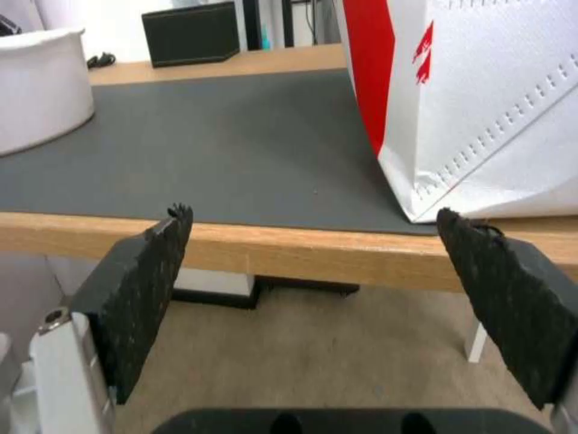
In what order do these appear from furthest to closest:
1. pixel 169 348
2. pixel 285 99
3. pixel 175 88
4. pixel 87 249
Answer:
pixel 169 348 > pixel 175 88 > pixel 285 99 > pixel 87 249

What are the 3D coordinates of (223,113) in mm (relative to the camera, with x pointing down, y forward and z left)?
(-116, 433, 97)

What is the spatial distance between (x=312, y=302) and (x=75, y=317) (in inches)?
47.66

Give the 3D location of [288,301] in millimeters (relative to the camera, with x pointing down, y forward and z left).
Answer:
(268, 1263, 5)

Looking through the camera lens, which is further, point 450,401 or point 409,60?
point 450,401

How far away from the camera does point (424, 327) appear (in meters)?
1.115

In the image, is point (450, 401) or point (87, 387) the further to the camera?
point (450, 401)

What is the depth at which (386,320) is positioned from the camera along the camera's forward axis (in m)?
1.150

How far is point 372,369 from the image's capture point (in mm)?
1014

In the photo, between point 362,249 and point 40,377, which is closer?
point 40,377

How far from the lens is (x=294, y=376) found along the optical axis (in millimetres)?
1032

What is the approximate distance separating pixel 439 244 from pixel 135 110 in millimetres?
481

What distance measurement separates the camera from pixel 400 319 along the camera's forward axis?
3.757ft

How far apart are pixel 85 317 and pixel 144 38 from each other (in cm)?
98.2

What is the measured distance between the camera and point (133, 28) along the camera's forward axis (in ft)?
2.829

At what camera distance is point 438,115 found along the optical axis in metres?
0.187

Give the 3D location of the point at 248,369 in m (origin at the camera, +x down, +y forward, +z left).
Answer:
(0.415, 1.071, 0.150)

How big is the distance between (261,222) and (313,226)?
0.043m

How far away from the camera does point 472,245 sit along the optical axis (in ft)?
0.338

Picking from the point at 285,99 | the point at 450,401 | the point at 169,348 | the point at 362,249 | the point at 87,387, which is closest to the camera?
the point at 87,387

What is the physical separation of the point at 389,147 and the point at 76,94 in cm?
43.3

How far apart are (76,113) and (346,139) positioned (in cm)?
38.3

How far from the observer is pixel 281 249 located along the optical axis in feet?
0.753
